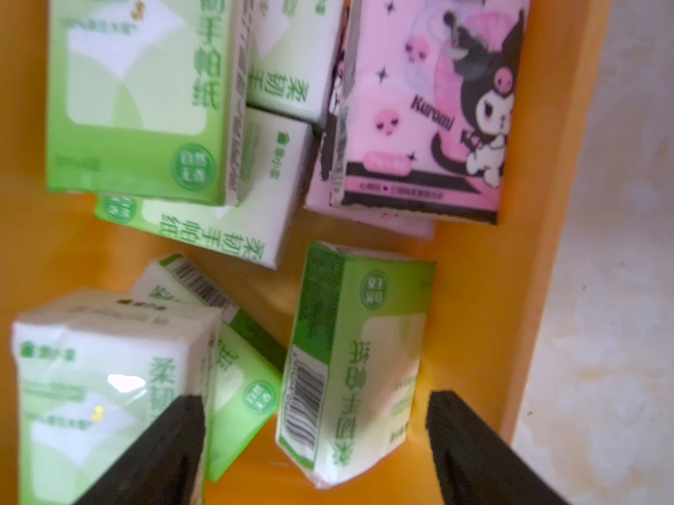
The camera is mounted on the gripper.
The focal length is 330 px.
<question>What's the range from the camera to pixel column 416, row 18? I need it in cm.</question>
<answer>The camera is 9.6 cm from pixel column 416, row 18.</answer>
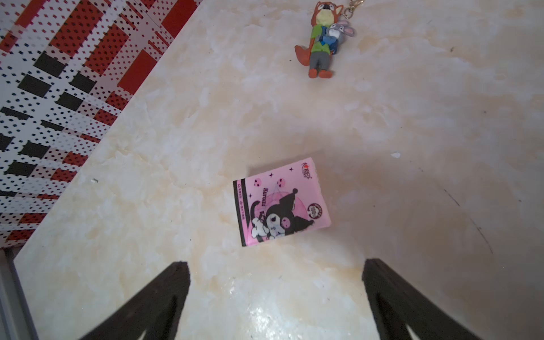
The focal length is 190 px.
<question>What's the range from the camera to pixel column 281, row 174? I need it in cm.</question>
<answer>The camera is 16.0 cm from pixel column 281, row 174.</answer>
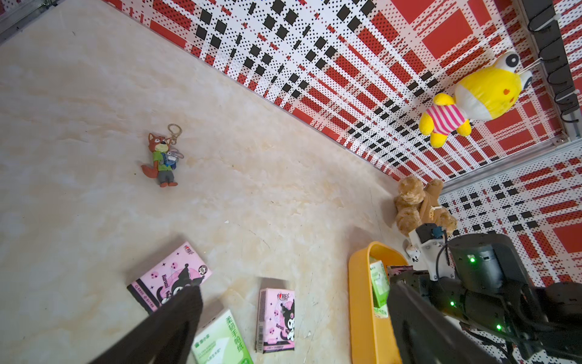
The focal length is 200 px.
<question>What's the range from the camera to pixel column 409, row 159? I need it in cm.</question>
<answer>The camera is 76.7 cm from pixel column 409, row 159.</answer>
